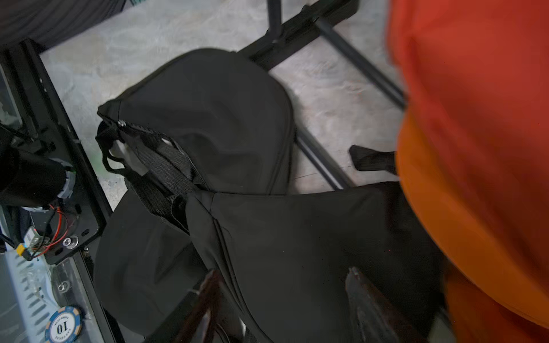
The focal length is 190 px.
**Question:** The poker chip near (63, 326) would end up on which side, left or right, if the picture were turned through 180°?
**Answer:** Right

**Question:** Seen from the wrist camera, if the poker chip near (63, 326) were carried over to a box held by the gripper, which way would the poker chip near (63, 326) move, right or left?
**Answer:** Right

